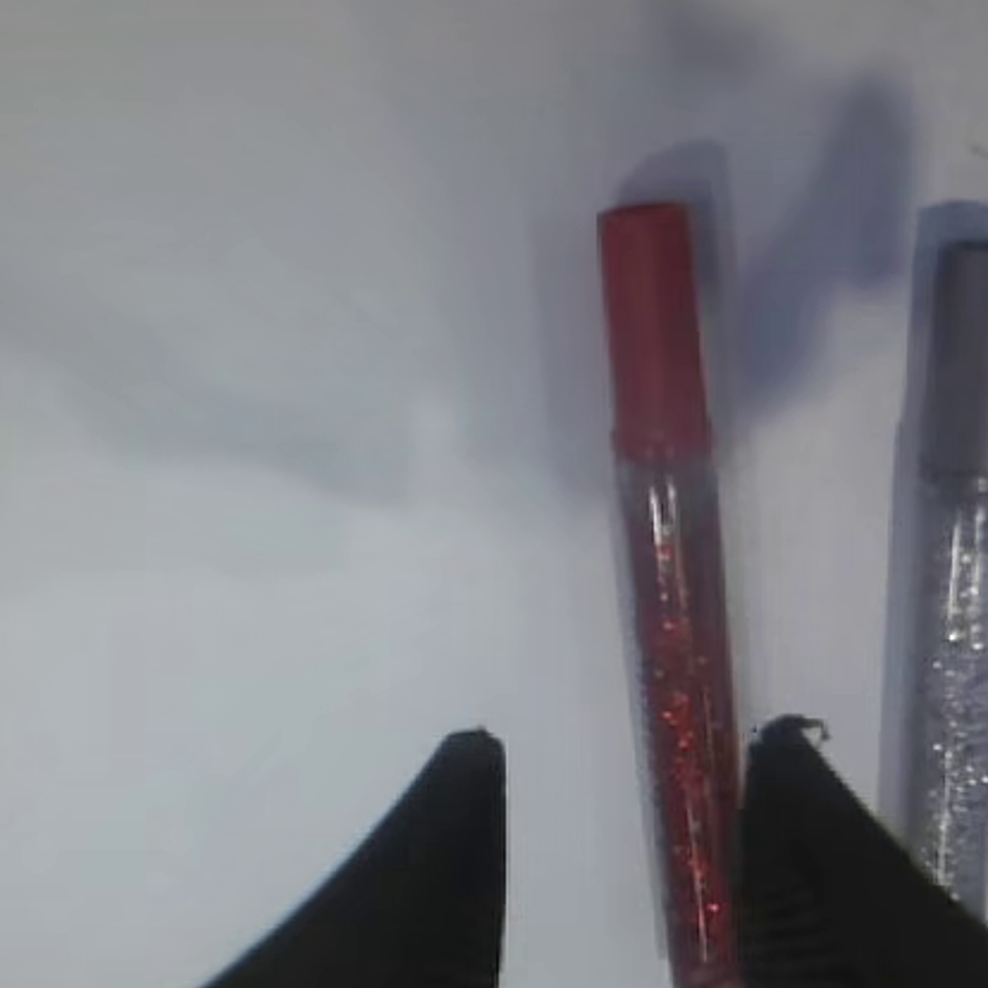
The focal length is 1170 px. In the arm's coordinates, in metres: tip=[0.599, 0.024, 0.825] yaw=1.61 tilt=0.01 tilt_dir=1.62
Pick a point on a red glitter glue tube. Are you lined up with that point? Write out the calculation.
Red glitter glue tube: at (664, 457)
Where the gripper would land: (618, 587)
Error right in the picture: about 0.006 m
Error up in the picture: about 0.021 m
Picture right, in the arm's axes = (cos(yaw), sin(yaw)) = (cos(1.61), sin(1.61)) = (-0.039, 0.999)
Picture up, in the arm's axes = (-sin(yaw), cos(yaw)) = (-0.999, -0.039)
Move = error right * picture right + error up * picture up = 0.006 * (-0.039, 0.999) + 0.021 * (-0.999, -0.039) = (-0.021, 0.005) m
New position = tip + move = (0.599, 0.024) + (-0.021, 0.005) = (0.578, 0.029) m
Length of the move = sqrt((-0.021)^2 + 0.005^2) = 0.022 m
Lined up (within 0.02 m)? 0.022 >= 0.02, so no
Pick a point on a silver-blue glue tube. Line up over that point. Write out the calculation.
Silver-blue glue tube: at (982, 301)
Where the gripper would land: (618, 587)
Error right in the picture: about 0.048 m
Error up in the picture: about 0.042 m
Picture right, in the arm's axes = (cos(yaw), sin(yaw)) = (cos(1.61), sin(1.61)) = (-0.039, 0.999)
Picture up, in the arm's axes = (-sin(yaw), cos(yaw)) = (-0.999, -0.039)
Move = error right * picture right + error up * picture up = 0.048 * (-0.039, 0.999) + 0.042 * (-0.999, -0.039) = (-0.044, 0.046) m
New position = tip + move = (0.599, 0.024) + (-0.044, 0.046) = (0.555, 0.070) m
Length of the move = sqrt((-0.044)^2 + 0.046^2) = 0.064 m
Lined up already (within 0.02 m)? 0.064 >= 0.02, so no
